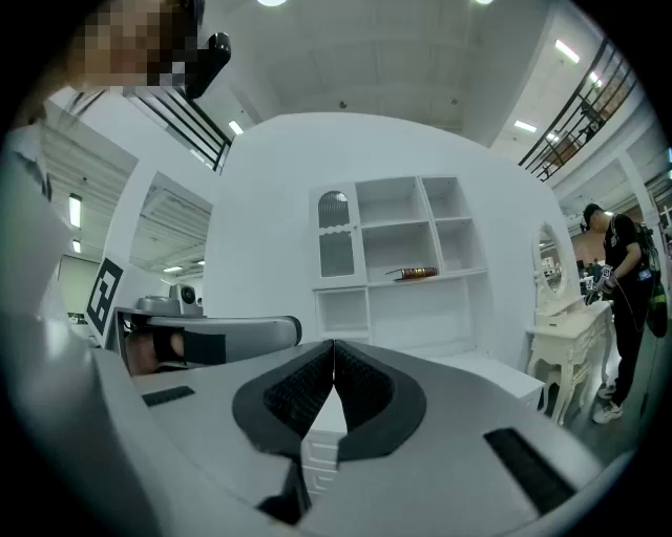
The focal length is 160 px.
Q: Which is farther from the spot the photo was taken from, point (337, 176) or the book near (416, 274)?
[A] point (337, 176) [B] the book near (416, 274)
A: [A]
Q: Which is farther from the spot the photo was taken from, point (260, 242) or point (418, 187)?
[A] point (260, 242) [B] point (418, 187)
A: [A]
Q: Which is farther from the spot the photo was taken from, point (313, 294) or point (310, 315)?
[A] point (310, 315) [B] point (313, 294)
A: [A]
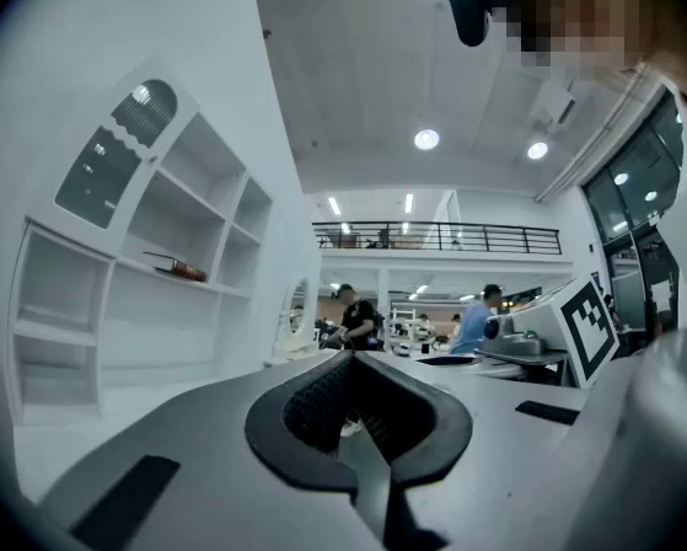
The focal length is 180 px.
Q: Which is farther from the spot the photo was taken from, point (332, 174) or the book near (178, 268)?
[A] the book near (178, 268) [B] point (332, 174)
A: [B]
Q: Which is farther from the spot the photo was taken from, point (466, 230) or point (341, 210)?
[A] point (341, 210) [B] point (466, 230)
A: [A]
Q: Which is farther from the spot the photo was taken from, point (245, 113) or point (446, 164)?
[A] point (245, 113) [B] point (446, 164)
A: [B]
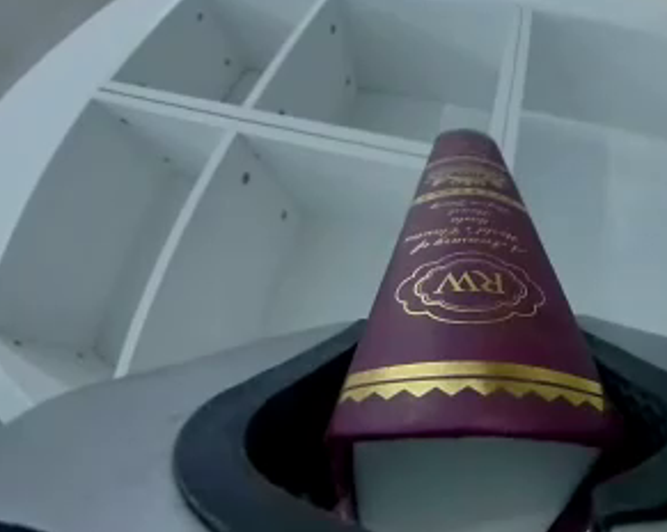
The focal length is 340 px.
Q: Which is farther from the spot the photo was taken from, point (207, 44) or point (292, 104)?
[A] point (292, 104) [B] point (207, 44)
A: [B]
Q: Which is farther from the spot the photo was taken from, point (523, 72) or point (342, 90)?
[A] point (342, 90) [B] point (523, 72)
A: [A]
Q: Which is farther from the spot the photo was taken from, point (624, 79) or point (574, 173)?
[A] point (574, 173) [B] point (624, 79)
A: [A]
